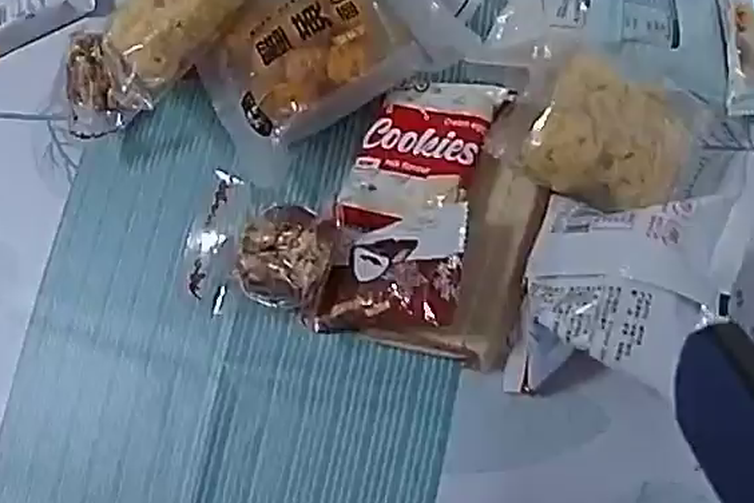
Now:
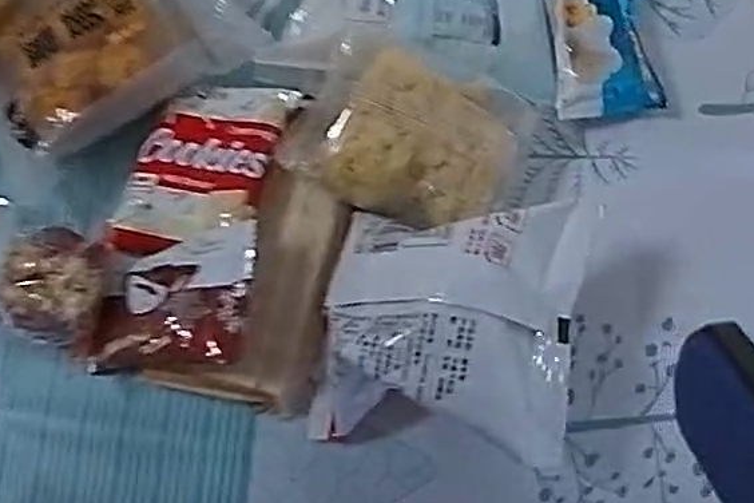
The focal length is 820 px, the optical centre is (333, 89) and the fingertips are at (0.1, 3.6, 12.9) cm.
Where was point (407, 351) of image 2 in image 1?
[594, 318]
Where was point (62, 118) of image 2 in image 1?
[295, 110]
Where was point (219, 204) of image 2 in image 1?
[435, 186]
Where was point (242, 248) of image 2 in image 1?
[456, 225]
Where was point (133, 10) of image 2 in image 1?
[356, 13]
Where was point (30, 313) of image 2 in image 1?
[265, 280]
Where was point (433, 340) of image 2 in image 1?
[616, 309]
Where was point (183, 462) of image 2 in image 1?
[394, 409]
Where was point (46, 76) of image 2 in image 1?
[279, 73]
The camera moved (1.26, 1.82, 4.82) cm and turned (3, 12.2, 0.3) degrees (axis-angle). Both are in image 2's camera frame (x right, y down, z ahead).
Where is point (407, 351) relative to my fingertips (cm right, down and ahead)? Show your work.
In image 1: (594, 318)
Lens distortion: too large to triangulate
Depth ≈ 24.4 cm
Right of the camera ≈ 2.3 cm
Down from the camera ≈ 8.1 cm
Offset = (right, down, depth) - fingertips = (2.3, 8.1, 24.4) - (0.1, 3.6, 12.9) = (2.2, 4.5, 11.5) cm
If I closed now, would that point be between the fingertips? no
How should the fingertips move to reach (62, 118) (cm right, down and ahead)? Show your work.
In image 1: (295, 110)
Lens distortion: too large to triangulate
Depth ≈ 32.1 cm
Right of the camera ≈ -11.1 cm
Down from the camera ≈ 1.2 cm
Offset = (right, down, depth) - fingertips = (-11.1, 1.2, 32.1) - (0.1, 3.6, 12.9) = (-11.2, -2.4, 19.2) cm
If I closed now, would that point be between the fingertips? no
